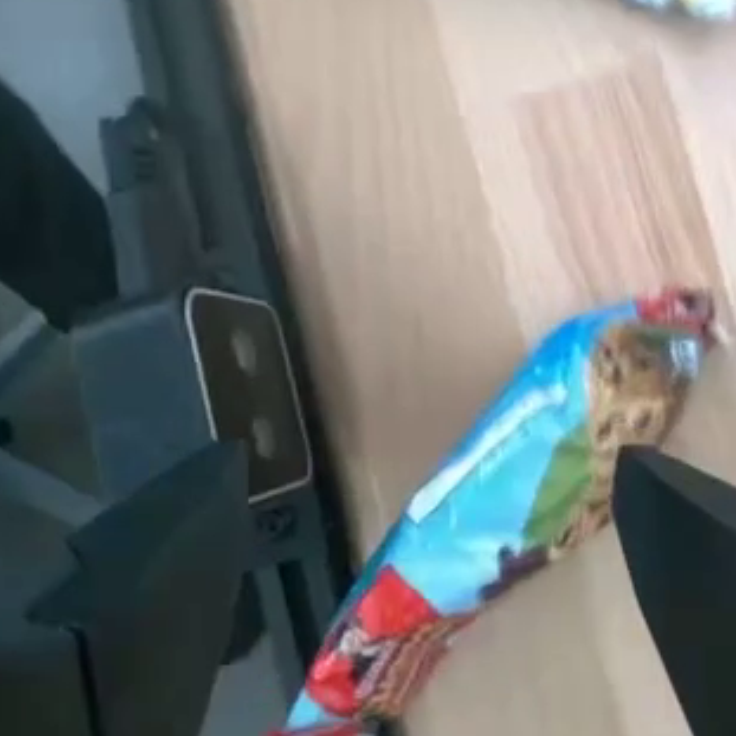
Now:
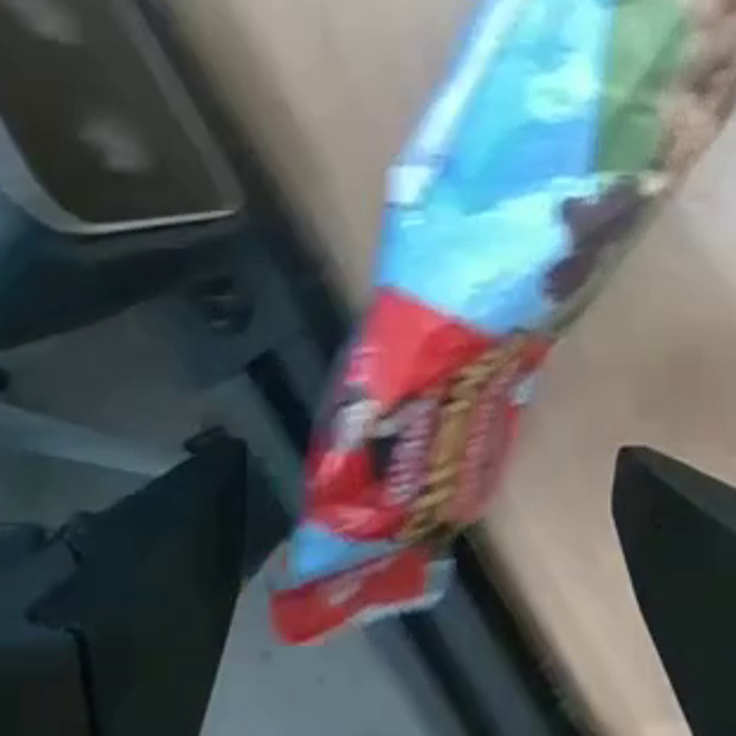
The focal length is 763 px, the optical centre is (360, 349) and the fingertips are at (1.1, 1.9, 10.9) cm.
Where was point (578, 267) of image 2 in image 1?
[500, 587]
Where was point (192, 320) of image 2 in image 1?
[256, 525]
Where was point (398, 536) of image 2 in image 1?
[353, 716]
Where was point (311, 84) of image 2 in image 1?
[373, 411]
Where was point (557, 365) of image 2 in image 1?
[477, 627]
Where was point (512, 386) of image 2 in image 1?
[444, 637]
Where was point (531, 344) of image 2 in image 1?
[461, 619]
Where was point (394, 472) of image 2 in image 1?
[364, 677]
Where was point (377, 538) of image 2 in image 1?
[340, 715]
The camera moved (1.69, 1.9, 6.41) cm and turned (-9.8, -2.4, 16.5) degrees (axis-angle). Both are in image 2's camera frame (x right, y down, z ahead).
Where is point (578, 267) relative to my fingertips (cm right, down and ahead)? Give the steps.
In image 1: (500, 587)
Lens distortion: small
Without the rotation = (500, 587) rotated by (9.8, 2.4, -16.5) degrees = (570, 401)
Parallax in y = 401 − 267 = 134 px
Pixels from centre = 401 − 349 = 52 px
Depth = (focal length × move down − pixels from centre × move ahead) / parallax = (763 × 1.9 − 52 × 6.41) / 134 = (1449.7 − 333.32) / 134 = 1116.38 / 134 = 8.3 cm
Right of the camera = (x − centre x) × depth / focal length = (578 − 360) × 8.3 / 763 = 2.4 cm
Down from the camera = (y − centre y) × depth / focal length = (267 − 349) × 8.3 / 763 = -0.9 cm
Offset = (right, down, depth) − fingertips = (2.4, -0.9, 8.3) − (1.1, 1.9, 10.9) = (1.3, -2.8, -2.6) cm
Between the fingers? no
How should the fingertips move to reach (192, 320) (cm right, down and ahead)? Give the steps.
In image 1: (256, 525)
Lens distortion: small
Without the rotation = (256, 525) rotated by (9.8, 2.4, -16.5) degrees = (325, 410)
Parallax in x = 325 − 192 = 133 px
Pixels from centre = 325 − 360 = -35 px
Depth = (focal length × move right − pixels from centre × move ahead) / parallax = (763 × 1.69 − (-35) × 6.41) / 133 = (1289.47 − (-224.35)) / 133 = 1513.82 / 133 = 11.4 cm
Right of the camera = (x − centre x) × depth / focal length = (192 − 360) × 11.4 / 763 = -2.5 cm
Down from the camera = (y − centre y) × depth / focal length = (320 − 349) × 11.4 / 763 = -0.4 cm
Offset = (right, down, depth) − fingertips = (-2.5, -0.4, 11.4) − (1.1, 1.9, 10.9) = (-3.6, -2.3, 0.5) cm
Between the fingers? no
